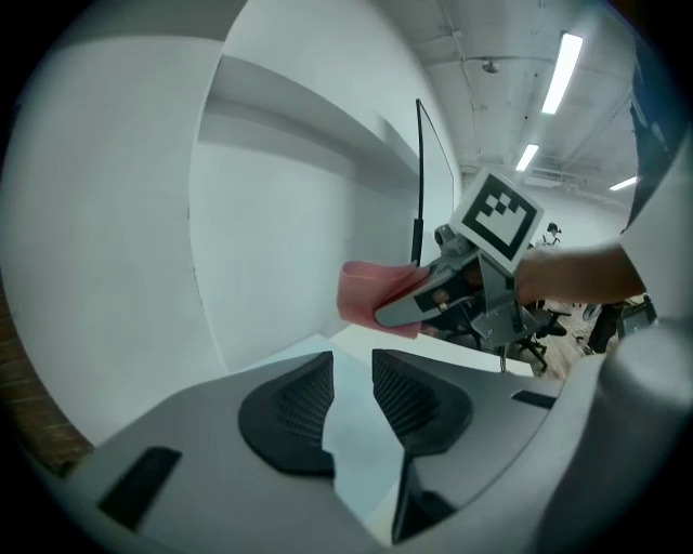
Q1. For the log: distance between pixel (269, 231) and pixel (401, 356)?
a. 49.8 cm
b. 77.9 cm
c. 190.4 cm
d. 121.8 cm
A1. a.

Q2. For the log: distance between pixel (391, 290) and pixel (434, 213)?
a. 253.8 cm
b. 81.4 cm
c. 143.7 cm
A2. b.

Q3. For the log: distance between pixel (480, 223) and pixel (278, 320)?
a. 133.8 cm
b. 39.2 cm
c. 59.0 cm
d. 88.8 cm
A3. c.

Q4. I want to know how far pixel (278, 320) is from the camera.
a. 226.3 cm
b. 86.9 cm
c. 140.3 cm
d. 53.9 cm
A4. d.

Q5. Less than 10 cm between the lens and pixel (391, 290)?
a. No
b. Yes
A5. a.

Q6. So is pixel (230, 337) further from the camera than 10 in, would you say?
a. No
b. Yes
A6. b.

